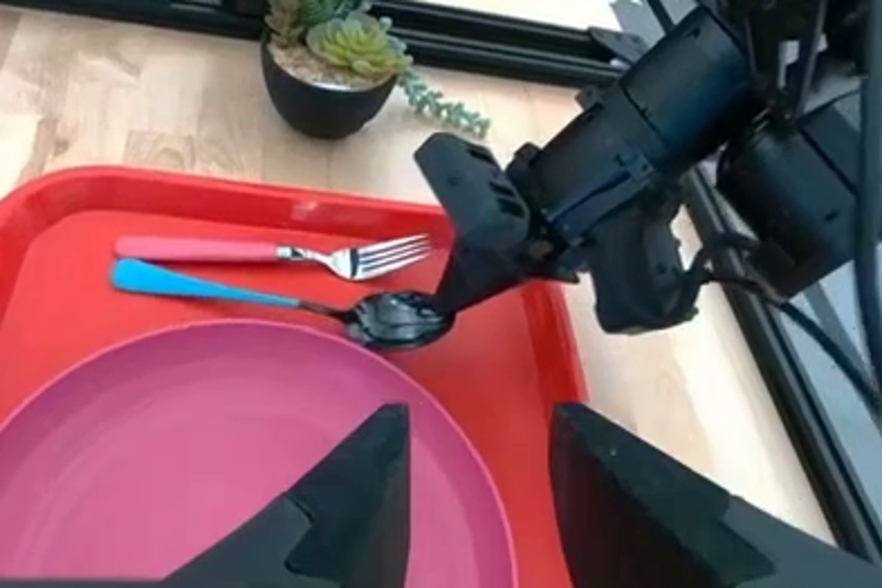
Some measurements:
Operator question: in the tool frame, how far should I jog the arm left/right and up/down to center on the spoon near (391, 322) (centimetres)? Left by 2.0cm, down by 10.1cm
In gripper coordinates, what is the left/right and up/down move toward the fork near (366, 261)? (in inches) Left by 1.5in, down by 3.2in
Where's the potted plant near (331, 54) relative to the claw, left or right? Left
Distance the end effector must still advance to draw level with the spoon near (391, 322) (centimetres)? 29.8cm
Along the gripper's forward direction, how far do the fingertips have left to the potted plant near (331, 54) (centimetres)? 42.6cm
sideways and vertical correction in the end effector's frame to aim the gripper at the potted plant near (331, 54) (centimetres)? Left by 6.4cm, up by 4.3cm
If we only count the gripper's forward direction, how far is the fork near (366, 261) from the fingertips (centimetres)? 35.2cm
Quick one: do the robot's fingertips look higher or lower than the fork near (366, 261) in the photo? Lower
